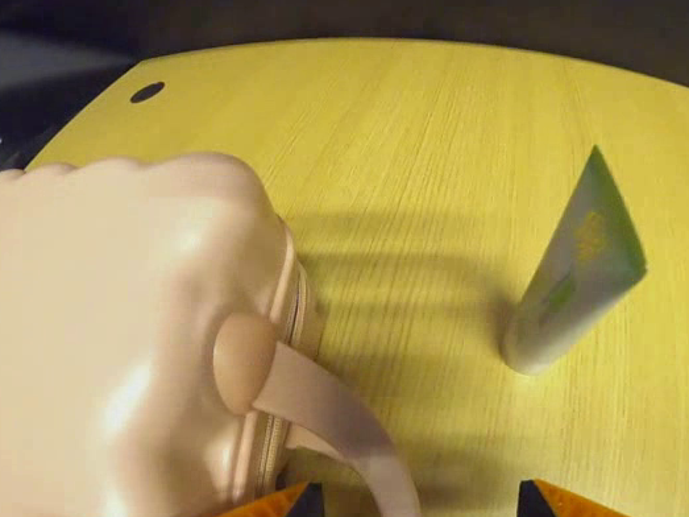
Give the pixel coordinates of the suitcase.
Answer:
[92, 371]

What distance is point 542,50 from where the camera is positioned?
0.428 metres

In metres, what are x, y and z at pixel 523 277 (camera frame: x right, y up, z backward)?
(0.114, -0.013, -0.251)

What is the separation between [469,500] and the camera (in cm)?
18.2

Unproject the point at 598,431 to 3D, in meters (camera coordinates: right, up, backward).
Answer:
(0.140, -0.110, -0.186)

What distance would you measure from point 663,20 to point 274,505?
589 millimetres

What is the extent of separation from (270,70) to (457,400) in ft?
1.461

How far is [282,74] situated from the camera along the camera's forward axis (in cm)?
44.2

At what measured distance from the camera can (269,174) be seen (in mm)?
343

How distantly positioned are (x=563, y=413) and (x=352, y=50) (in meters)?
0.476

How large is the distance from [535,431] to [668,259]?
17.5cm

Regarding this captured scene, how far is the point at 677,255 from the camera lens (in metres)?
0.237

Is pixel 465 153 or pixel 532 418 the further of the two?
pixel 465 153

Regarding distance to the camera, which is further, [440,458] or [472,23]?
[472,23]

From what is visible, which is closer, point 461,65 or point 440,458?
point 440,458

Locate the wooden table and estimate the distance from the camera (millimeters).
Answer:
[423, 161], 322 millimeters

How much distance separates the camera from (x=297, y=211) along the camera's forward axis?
0.311 metres

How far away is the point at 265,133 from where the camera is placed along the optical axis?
0.377 metres

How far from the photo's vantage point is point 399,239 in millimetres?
282
